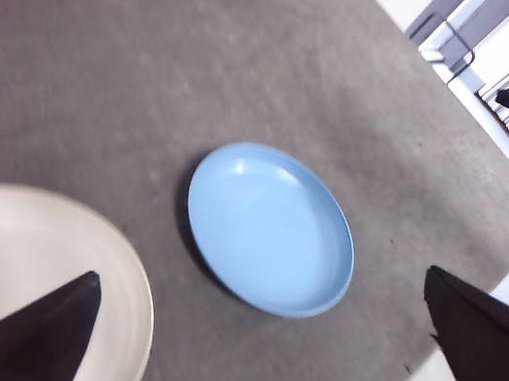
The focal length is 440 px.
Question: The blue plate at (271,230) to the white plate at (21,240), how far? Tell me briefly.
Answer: Somewhere around 23.4 cm.

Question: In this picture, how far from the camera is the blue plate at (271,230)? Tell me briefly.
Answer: About 47.1 cm from the camera.

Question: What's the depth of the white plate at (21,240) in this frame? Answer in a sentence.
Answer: I'd estimate 34.3 cm.

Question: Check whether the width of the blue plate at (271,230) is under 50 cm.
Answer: yes

